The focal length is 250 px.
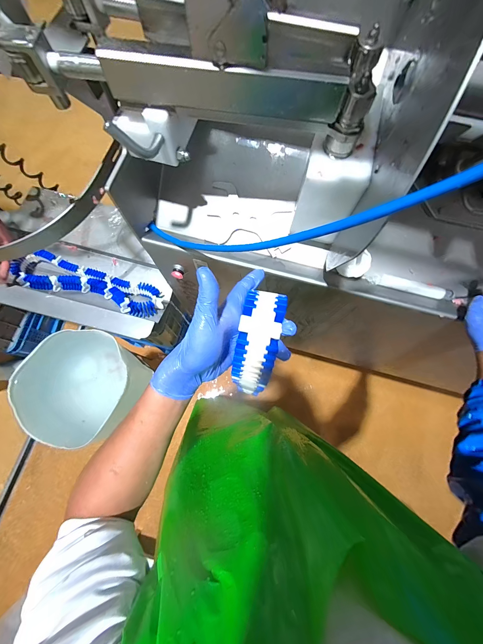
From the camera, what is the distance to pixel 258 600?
0.543 feet

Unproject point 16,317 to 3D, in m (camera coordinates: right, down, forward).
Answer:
(-1.125, -0.023, 1.240)

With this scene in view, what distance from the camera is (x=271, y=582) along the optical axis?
0.175 m

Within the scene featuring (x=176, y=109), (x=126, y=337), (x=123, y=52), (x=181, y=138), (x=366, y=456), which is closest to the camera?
(x=123, y=52)

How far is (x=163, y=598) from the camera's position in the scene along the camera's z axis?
0.173 meters

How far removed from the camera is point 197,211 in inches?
22.64

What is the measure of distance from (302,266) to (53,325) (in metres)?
1.539

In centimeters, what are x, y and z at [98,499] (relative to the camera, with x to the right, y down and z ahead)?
(-15.0, 18.7, 26.1)

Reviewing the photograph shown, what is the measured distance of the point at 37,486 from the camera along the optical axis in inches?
53.26

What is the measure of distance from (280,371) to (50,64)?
4.413 ft

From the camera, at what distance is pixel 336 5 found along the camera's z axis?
1.401ft

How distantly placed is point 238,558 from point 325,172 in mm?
479

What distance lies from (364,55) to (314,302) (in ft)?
1.409

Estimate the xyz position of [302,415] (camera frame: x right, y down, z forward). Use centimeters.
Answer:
(35.1, 54.1, 143.2)

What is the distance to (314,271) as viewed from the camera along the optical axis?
558mm

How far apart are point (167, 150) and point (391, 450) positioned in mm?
1689

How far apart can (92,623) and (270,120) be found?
0.563m

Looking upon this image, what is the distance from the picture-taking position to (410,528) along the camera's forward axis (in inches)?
9.79

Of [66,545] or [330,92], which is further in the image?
[330,92]

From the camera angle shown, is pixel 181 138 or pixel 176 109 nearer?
pixel 176 109

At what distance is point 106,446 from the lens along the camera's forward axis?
28.4cm

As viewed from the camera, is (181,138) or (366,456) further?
(366,456)

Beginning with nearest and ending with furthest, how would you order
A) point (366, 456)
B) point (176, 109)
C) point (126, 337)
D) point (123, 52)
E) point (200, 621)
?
1. point (200, 621)
2. point (123, 52)
3. point (176, 109)
4. point (126, 337)
5. point (366, 456)
